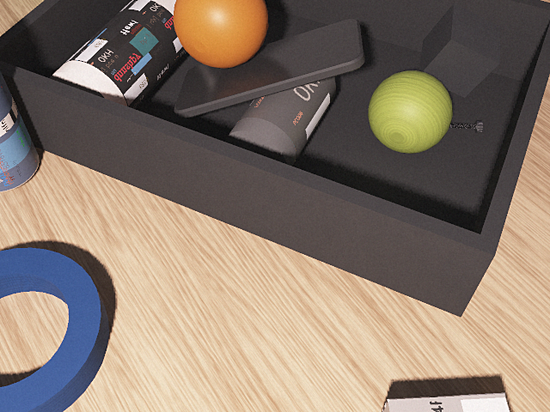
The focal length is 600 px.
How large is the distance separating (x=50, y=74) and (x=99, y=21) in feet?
0.23

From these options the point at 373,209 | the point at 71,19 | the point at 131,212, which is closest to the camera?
the point at 373,209

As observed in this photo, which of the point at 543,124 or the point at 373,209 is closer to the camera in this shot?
the point at 373,209

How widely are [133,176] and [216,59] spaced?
107mm

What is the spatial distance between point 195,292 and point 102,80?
0.17 meters

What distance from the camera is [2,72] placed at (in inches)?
16.76

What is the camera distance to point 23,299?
1.312ft

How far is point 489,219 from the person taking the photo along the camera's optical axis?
1.149 feet

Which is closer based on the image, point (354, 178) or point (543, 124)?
point (354, 178)

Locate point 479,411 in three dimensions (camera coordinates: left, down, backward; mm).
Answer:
(-112, 113, -329)

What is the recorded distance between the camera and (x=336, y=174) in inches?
18.30

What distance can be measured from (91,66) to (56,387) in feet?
0.76

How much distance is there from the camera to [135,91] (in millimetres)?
468

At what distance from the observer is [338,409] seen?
1.171ft

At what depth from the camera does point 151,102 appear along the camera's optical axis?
51.2cm

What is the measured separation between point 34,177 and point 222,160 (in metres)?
0.17

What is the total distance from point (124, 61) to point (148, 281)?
0.17 metres

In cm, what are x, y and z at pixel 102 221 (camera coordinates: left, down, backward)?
(12.6, 1.2, -43.9)

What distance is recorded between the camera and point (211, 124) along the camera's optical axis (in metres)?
0.50

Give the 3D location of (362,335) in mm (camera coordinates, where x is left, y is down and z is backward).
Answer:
(-56, 83, -386)

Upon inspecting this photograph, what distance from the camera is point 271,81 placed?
43.8 centimetres

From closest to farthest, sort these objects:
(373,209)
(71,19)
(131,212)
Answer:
(373,209), (131,212), (71,19)

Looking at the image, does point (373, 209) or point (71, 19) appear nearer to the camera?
point (373, 209)
